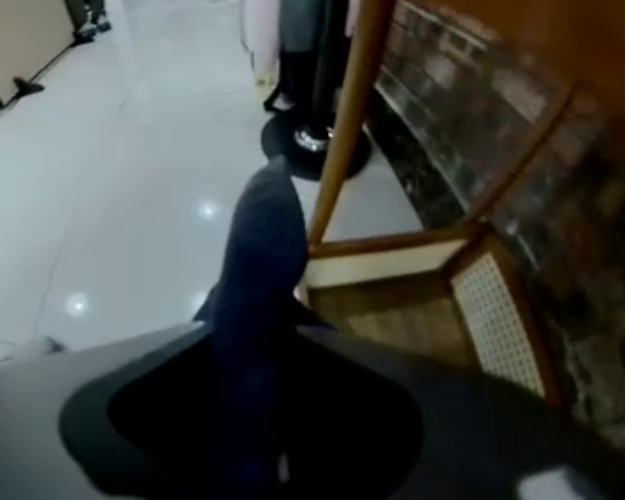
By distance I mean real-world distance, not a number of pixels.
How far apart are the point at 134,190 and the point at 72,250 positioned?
0.655 ft

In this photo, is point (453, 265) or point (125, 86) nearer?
point (453, 265)

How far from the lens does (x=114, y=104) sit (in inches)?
26.33

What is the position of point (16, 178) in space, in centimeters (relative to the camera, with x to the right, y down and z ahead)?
(-85.4, -17.7, 45.0)

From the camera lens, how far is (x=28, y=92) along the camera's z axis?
632 millimetres

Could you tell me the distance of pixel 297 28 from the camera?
390 mm

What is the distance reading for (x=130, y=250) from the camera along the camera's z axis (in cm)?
45.1

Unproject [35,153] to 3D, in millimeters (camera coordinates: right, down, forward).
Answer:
(-856, -276, 504)

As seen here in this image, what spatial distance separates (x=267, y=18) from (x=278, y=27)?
0.027 metres

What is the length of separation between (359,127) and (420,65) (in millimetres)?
495

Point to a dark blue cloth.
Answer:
(262,253)

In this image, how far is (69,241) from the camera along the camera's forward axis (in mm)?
420

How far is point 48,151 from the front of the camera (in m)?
0.516

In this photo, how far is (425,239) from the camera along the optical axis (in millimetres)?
353

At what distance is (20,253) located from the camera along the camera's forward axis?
37.3cm

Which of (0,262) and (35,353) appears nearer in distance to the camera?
(35,353)

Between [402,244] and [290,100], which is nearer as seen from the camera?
[402,244]

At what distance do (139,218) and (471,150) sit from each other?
674 mm
